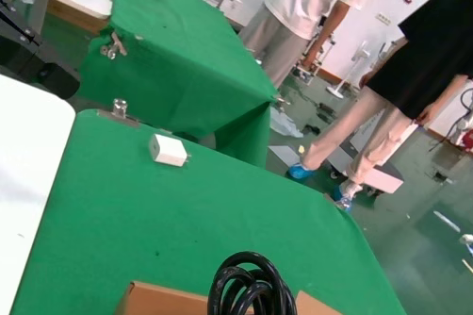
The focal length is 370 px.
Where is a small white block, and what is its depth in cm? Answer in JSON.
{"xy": [168, 150], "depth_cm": 61.2}
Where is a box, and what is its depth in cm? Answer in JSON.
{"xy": [153, 314], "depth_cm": 36.4}
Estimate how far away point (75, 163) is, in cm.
51.3
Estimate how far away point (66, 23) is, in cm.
274.5
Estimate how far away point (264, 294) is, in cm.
15.3
